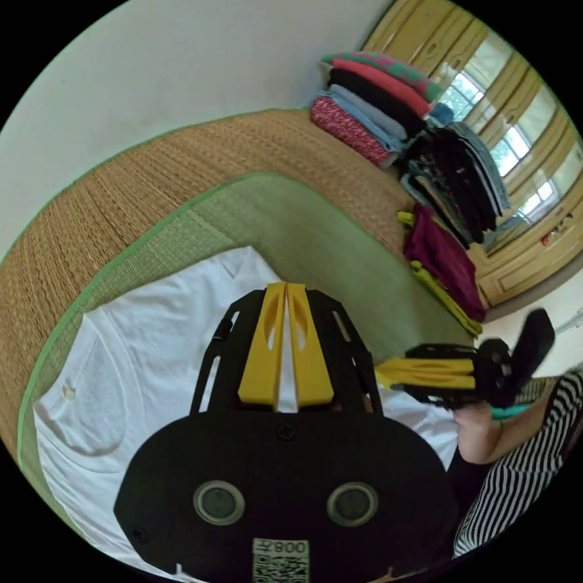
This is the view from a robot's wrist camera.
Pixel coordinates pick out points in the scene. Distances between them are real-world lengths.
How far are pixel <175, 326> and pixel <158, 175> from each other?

It's about 0.302 meters.

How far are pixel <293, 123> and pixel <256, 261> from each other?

It's about 0.658 meters.

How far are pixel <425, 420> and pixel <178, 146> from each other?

It's about 0.798 meters.

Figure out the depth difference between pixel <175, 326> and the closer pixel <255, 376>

It's 0.126 meters deeper.

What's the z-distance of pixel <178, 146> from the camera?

It's 0.310 meters away.

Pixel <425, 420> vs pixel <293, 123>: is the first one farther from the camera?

no

